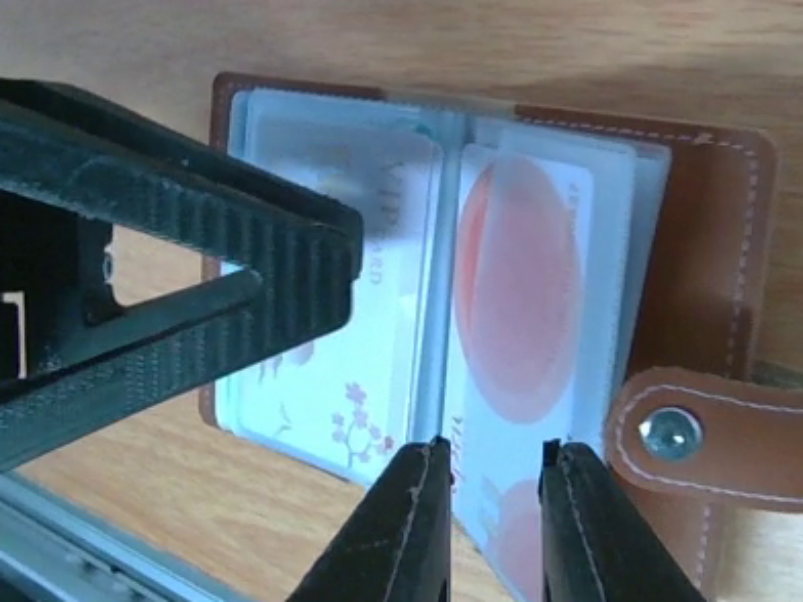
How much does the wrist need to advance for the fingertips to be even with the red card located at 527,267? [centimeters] 6.5
